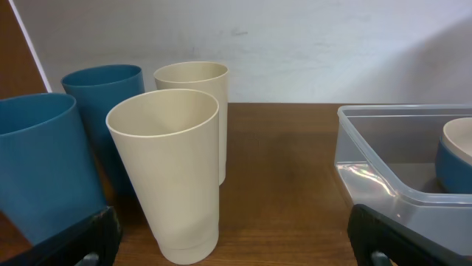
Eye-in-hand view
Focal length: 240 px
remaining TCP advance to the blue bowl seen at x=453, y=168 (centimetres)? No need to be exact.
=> 18 cm
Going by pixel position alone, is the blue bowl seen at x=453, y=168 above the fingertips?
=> Yes
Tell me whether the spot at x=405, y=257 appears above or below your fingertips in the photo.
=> Below
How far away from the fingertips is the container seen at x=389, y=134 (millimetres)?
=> 367 mm
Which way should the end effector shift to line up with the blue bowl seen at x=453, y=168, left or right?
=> Right
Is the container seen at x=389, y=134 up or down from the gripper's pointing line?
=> Down
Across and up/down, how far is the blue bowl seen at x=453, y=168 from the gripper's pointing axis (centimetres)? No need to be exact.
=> 27 cm right, 10 cm down
